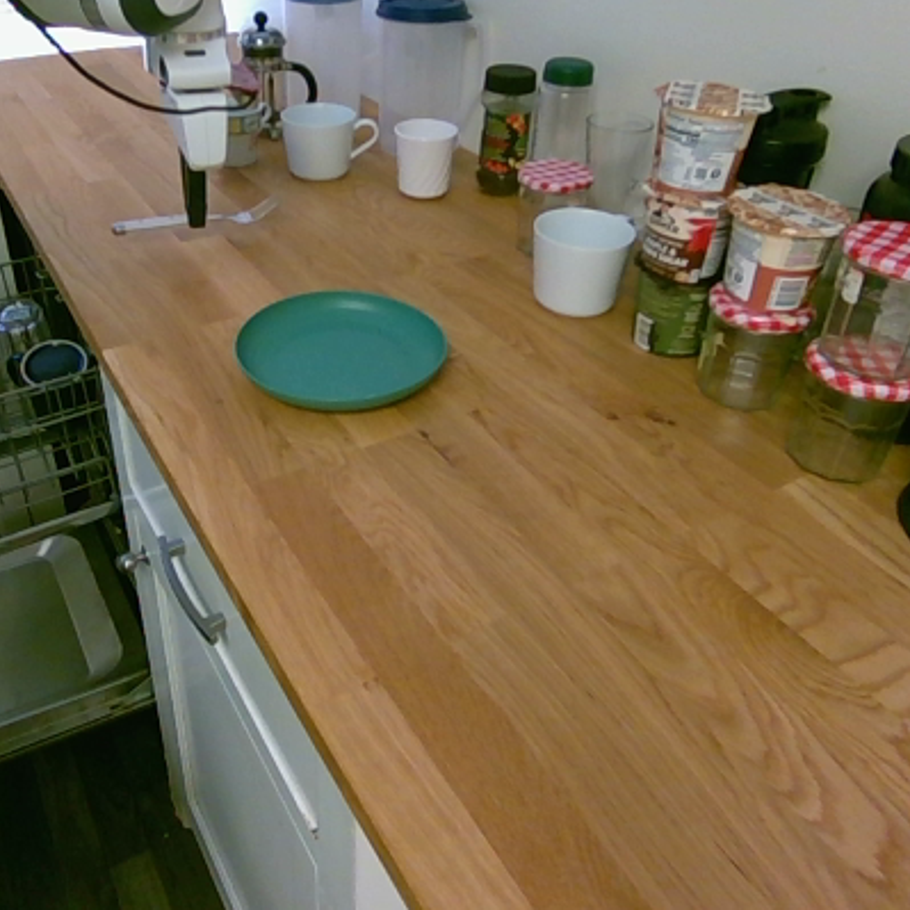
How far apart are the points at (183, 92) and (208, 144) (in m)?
0.056
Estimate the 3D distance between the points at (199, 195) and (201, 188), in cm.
0.9
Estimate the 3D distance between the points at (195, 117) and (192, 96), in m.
0.020
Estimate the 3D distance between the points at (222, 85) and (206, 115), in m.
0.033
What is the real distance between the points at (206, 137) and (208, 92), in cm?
4.5
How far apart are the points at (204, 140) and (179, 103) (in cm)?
4.2
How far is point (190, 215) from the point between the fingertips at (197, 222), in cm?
2.0
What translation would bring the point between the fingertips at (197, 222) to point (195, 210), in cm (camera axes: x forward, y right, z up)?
-2.1, 0.1, 1.0
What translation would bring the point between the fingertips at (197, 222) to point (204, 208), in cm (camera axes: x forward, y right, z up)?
-1.9, 1.1, 1.3
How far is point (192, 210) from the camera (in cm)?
100.8
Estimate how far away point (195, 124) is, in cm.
87.2
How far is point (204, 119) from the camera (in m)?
0.873
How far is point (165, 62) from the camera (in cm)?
86.6
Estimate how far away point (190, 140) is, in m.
0.877
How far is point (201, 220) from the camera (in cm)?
102.0
